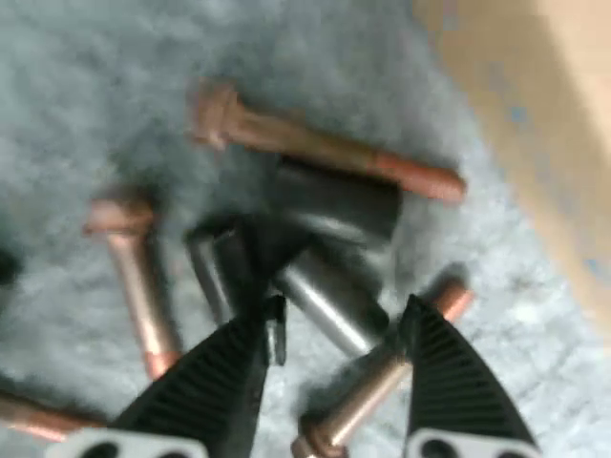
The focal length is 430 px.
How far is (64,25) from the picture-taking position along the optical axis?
0.11 meters

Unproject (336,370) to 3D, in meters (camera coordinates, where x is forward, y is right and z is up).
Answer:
(0.137, 0.006, -0.045)

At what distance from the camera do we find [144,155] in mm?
115

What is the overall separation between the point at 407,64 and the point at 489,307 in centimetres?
7.6

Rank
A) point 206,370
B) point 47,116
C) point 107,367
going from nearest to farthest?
point 206,370, point 47,116, point 107,367

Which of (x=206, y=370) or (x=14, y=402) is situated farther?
(x=14, y=402)

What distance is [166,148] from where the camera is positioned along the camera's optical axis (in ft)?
0.38

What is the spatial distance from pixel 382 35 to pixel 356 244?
54 millimetres

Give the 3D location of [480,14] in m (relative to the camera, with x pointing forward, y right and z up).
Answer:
(0.101, 0.038, 0.050)

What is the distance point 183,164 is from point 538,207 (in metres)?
0.10

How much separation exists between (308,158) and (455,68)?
45 millimetres

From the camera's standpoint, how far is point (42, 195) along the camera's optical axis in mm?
118

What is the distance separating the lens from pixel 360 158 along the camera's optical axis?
10.9cm

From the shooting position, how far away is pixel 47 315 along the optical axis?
0.13m

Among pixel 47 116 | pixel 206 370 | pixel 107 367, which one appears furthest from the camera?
pixel 107 367

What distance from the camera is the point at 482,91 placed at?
11.2 centimetres

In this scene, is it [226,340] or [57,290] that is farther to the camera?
[57,290]

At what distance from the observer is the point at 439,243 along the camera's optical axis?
126mm

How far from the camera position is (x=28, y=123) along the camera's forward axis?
112 millimetres

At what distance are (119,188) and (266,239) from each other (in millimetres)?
42

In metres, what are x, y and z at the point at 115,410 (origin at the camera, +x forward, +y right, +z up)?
(0.138, -0.064, -0.058)

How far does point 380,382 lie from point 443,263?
42 mm

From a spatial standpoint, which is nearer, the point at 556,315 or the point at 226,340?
the point at 226,340
